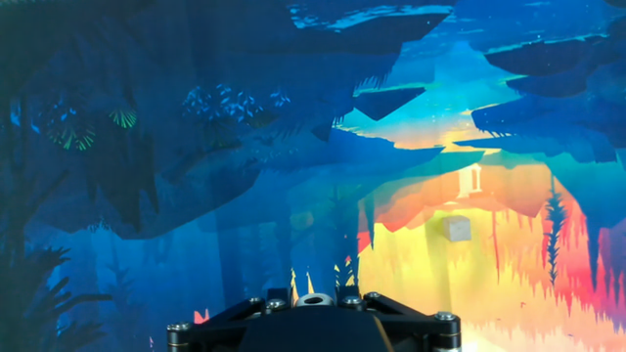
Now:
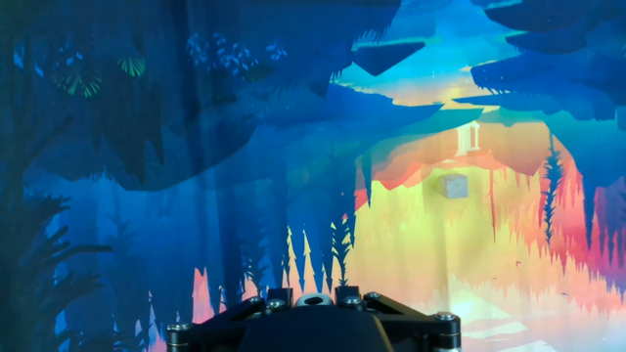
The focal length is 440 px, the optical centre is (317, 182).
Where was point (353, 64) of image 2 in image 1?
[355, 109]
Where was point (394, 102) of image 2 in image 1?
[396, 145]
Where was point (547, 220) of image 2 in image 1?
[551, 261]
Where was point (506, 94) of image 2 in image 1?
[507, 137]
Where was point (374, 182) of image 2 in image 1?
[376, 224]
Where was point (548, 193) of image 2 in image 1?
[551, 234]
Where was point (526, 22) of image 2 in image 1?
[526, 66]
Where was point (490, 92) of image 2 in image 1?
[491, 135]
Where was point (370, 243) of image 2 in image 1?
[373, 285]
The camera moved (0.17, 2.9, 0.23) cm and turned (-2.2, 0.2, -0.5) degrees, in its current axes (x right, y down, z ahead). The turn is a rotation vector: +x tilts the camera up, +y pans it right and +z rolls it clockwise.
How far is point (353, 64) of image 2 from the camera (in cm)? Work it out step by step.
In image 1: (355, 109)
Lens distortion: small
Corrected for the turn = (355, 109) rotated by (2.2, -0.2, 0.5) degrees = (354, 92)
Disparity in y = 92 - 64 = 28 px
Pixels from centre = 92 - 182 = -90 px
Depth = (focal length · move down - pixels from centre · move ahead) / disparity = (440 · 2.9 - (-90) · 0.23) / 28 = (1276 - (-20.7)) / 28 = 1296.7 / 28 = 46.3 cm
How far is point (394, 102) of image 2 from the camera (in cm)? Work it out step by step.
In image 1: (396, 145)
Lens distortion: small
Corrected for the turn = (396, 145) rotated by (2.2, -0.2, 0.5) degrees = (395, 129)
Disparity in y = 129 - 102 = 27 px
Pixels from centre = 129 - 182 = -53 px
Depth = (focal length · move down - pixels from centre · move ahead) / disparity = (440 · 2.9 - (-53) · 0.23) / 27 = (1276 - (-12.19)) / 27 = 1288.19 / 27 = 47.7 cm
